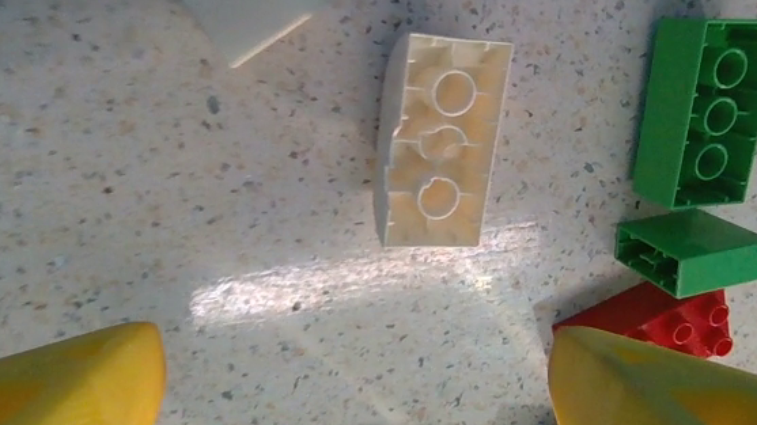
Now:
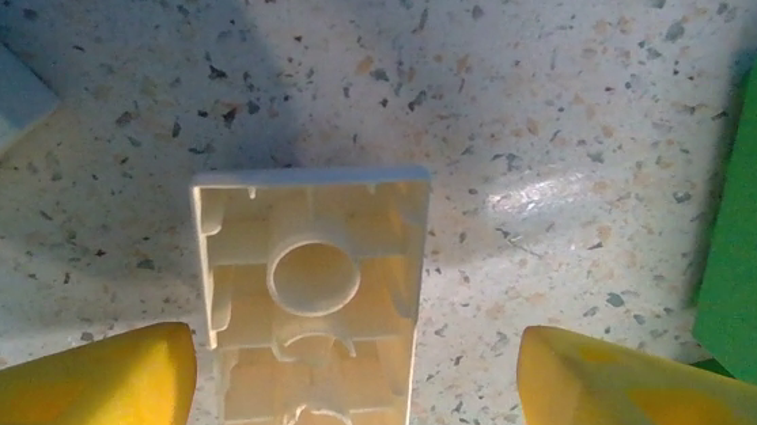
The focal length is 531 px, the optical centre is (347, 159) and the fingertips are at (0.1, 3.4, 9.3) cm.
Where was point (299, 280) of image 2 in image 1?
[445, 95]
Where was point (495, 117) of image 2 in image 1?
[528, 41]
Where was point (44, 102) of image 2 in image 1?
[319, 0]
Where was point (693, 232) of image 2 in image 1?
[631, 127]
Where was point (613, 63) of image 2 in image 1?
[589, 18]
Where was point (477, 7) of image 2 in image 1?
out of view
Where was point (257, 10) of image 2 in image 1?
out of view
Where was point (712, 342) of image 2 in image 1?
[643, 190]
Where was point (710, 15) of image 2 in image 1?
out of view
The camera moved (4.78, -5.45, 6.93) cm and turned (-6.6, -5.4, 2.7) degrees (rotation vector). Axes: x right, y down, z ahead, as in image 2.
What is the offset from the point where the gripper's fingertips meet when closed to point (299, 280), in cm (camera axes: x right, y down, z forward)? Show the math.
In image 1: (445, 95)
Lens distortion: small
Without the rotation = (445, 95) rotated by (6.6, 5.4, -2.7) degrees = (496, 24)
Parallax in y = 24 − 280 = -256 px
Pixels from centre = 24 − 159 = -135 px
Depth = (focal length × move down − pixels from centre × move ahead) ÷ parallax = (531 × (-5.45) − (-135) × 6.93) ÷ (-256) = (-2893.95 − (-935.55)) ÷ (-256) = -1958.4 ÷ (-256) = 7.7 cm
Right of the camera = (x − centre x) × depth ÷ focal length = (299 − 347) × 7.7 ÷ 531 = -0.7 cm
Down from the camera = (y − centre y) × depth ÷ focal length = (280 − 159) × 7.7 ÷ 531 = 1.8 cm
Offset = (right, down, depth) − fingertips = (-0.7, 1.8, 7.7) − (0.1, 3.4, 9.3) = (-0.8, -1.6, -1.6) cm
Between the fingers? no
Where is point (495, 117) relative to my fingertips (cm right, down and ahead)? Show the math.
In image 1: (528, 41)
Lens distortion: small
Without the rotation = (528, 41) rotated by (6.6, 5.4, -2.7) degrees = (586, -42)
Parallax in y = -42 − 117 = -159 px
Pixels from centre = -42 − 159 = -201 px
Depth = (focal length × move down − pixels from centre × move ahead) ÷ parallax = (531 × (-5.45) − (-201) × 6.93) ÷ (-159) = (-2893.95 − (-1392.93)) ÷ (-159) = -1501.02 ÷ (-159) = 9.4 cm
Right of the camera = (x − centre x) × depth ÷ focal length = (495 − 347) × 9.4 ÷ 531 = 2.6 cm
Down from the camera = (y − centre y) × depth ÷ focal length = (117 − 159) × 9.4 ÷ 531 = -0.7 cm
Offset = (right, down, depth) − fingertips = (2.6, -0.7, 9.4) − (0.1, 3.4, 9.3) = (2.5, -4.1, 0.1) cm
Between the fingers? no
